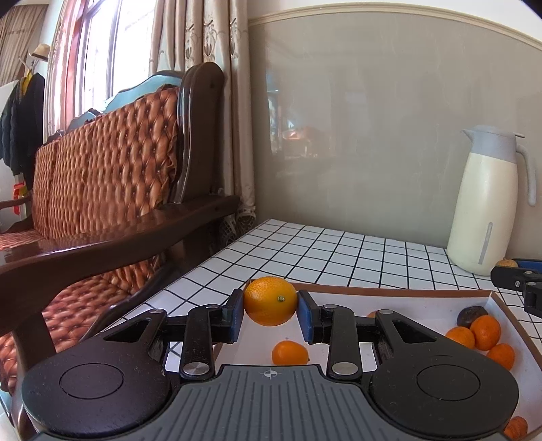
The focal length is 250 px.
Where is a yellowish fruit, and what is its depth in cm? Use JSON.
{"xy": [270, 299], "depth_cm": 14.0}
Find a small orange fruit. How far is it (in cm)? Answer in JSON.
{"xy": [287, 352], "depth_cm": 21.3}
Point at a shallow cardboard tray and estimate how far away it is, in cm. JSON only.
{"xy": [435, 310], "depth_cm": 26.1}
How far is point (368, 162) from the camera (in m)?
0.53
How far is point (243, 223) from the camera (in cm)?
68.2
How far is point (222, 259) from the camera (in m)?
0.45
